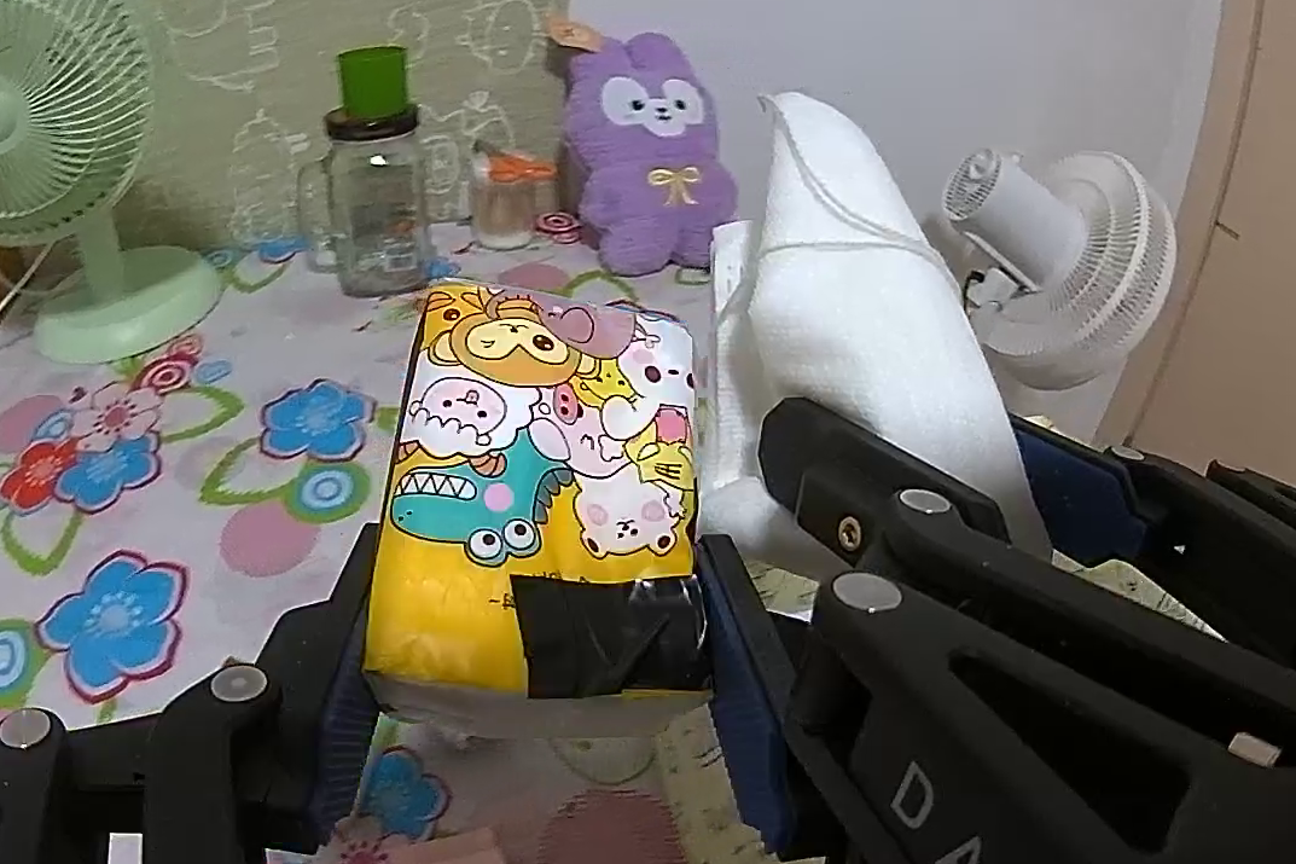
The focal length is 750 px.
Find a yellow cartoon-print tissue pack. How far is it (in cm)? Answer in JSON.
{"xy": [536, 602], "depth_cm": 9.8}
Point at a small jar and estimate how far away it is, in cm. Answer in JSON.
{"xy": [510, 181], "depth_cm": 59.9}
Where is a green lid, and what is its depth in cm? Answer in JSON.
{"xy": [368, 73], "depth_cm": 49.6}
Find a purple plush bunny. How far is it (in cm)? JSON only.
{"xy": [638, 121], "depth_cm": 58.8}
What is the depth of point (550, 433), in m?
0.12
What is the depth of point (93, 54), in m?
0.36
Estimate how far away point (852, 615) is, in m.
0.06
